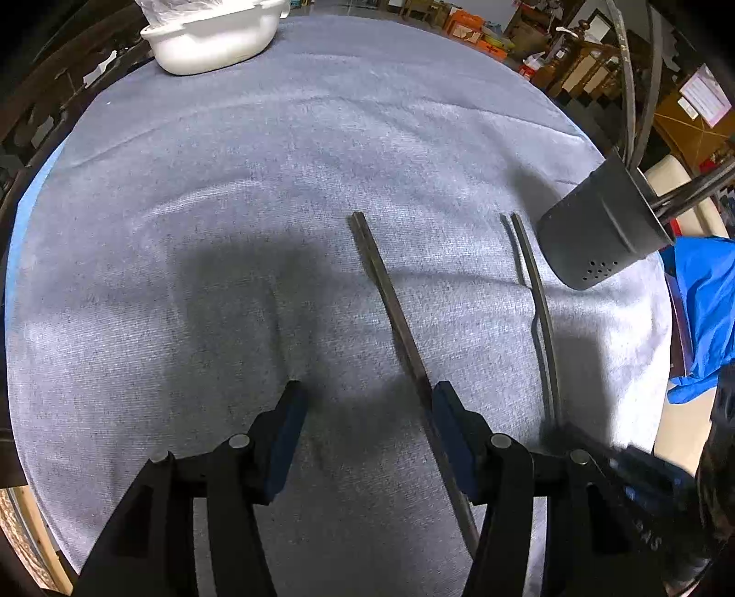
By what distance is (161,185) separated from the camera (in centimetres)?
13.5

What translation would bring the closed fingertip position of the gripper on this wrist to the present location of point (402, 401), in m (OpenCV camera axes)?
(0.018, 0.006, -0.001)

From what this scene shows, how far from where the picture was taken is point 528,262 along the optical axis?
0.174 metres

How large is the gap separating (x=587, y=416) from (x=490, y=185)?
193 millimetres

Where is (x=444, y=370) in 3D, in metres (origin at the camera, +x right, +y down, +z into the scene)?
(0.040, 0.028, 0.139)

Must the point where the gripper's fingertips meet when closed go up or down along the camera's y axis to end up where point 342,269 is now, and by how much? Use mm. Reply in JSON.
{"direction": "up", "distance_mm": 58}

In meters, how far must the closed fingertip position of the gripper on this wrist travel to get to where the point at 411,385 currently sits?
0.022

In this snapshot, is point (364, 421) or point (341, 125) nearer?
point (364, 421)

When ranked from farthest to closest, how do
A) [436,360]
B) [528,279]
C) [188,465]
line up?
[528,279], [436,360], [188,465]

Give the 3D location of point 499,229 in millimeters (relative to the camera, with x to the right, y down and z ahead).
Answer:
(94, -60, 177)

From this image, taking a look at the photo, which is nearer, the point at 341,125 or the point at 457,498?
the point at 457,498

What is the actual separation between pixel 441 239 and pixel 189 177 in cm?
16.8

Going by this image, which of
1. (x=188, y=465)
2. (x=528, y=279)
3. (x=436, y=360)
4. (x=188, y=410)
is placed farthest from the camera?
(x=528, y=279)

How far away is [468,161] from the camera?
0.637 feet

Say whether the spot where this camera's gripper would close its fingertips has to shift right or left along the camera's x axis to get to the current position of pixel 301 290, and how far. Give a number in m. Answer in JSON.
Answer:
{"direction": "left", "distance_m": 0.031}

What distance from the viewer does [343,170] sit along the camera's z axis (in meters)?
0.164

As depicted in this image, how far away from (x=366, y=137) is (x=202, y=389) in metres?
0.193

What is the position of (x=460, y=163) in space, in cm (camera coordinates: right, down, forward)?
(7.4, -12.0, 19.1)

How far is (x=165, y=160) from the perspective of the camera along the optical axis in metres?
0.141

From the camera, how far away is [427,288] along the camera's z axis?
0.491 feet

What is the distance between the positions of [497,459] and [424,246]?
122mm

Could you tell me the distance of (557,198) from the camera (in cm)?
21.4

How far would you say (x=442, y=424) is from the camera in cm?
10.3

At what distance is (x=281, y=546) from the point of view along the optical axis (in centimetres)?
9.6

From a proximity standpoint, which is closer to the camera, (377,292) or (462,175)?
(377,292)

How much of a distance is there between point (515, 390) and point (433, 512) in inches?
3.27

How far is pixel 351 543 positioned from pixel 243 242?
0.163 meters
